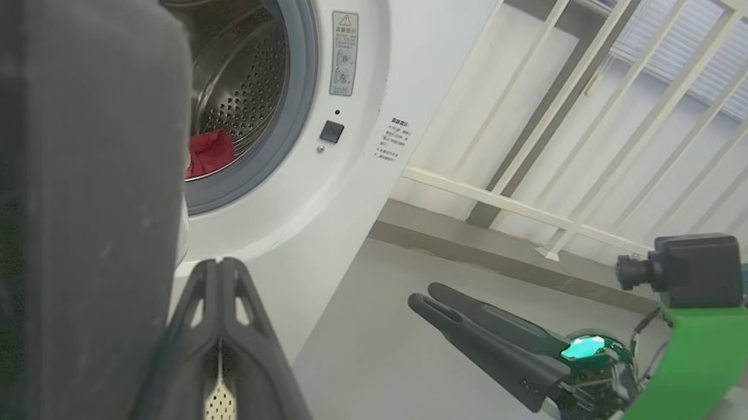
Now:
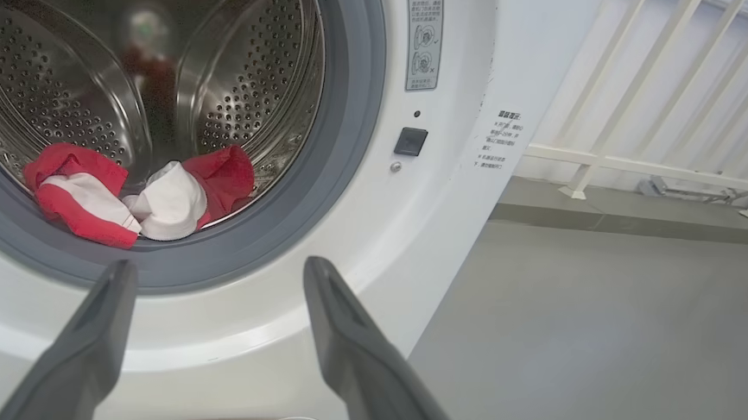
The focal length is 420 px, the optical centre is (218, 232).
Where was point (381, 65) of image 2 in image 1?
[312, 72]
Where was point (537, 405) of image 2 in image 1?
[456, 413]
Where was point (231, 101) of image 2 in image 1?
[232, 102]
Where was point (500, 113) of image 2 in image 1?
[393, 119]
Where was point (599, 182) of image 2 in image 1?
[573, 249]
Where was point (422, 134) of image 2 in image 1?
[340, 127]
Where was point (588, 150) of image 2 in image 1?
[565, 216]
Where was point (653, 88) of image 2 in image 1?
[630, 169]
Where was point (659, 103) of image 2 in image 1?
[635, 184]
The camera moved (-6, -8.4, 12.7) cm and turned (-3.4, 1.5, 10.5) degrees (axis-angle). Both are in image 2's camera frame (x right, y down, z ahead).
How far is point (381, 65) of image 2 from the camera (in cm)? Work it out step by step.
In image 1: (312, 72)
Lens distortion: small
With the camera's turn undone = (312, 72) rotated by (3.4, -1.5, -10.5) degrees = (269, 30)
Parallax in x = 269 − 381 = -112 px
Pixels from centre = 269 − 218 = 51 px
Depth = (focal length × move right − pixels from centre × move ahead) / parallax = (420 × (-6) − 51 × 12.7) / (-112) = (-2520 − 647.7) / (-112) = -3167.7 / (-112) = 28.3 cm
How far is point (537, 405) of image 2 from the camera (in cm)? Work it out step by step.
In image 1: (456, 413)
Lens distortion: too large to triangulate
Depth by eye ≈ 71.2 cm
